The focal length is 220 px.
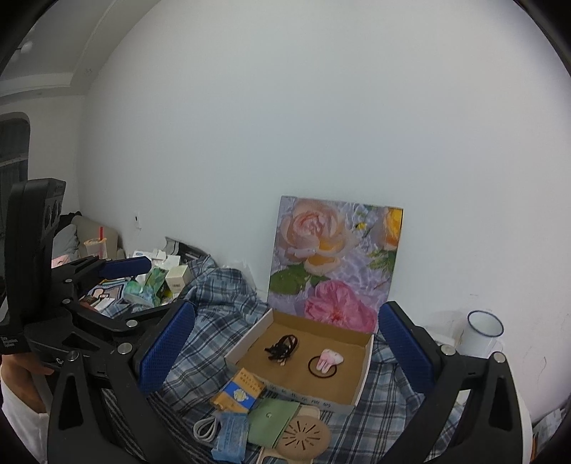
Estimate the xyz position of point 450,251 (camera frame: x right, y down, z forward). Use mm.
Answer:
(377, 30, 397)

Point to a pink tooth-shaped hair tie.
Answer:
(327,361)

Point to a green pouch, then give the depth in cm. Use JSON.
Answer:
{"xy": [273, 421], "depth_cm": 23.3}

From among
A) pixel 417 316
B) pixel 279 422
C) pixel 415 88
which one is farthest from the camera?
pixel 417 316

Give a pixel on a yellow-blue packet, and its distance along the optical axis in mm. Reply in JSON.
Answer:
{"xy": [238, 393], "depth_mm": 271}

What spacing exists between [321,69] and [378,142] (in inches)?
9.52

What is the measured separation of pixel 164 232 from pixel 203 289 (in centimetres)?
47.8

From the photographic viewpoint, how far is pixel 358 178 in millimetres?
463

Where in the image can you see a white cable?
(206, 428)

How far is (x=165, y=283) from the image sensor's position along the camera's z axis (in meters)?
0.545

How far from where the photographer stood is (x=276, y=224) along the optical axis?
585mm

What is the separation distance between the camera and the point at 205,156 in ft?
2.134

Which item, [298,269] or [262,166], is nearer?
[298,269]

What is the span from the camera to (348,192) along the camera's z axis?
48.0 centimetres

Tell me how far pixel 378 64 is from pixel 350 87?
0.333 feet

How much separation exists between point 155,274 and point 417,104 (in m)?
0.779

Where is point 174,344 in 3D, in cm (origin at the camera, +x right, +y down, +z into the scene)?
(-5.0, 4.8, 8.1)

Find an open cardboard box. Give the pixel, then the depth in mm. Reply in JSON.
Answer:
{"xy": [245, 343], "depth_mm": 398}

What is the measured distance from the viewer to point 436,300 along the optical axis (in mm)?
431

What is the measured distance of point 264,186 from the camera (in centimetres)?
57.6

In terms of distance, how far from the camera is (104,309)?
0.376 metres

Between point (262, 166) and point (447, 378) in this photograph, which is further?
point (262, 166)
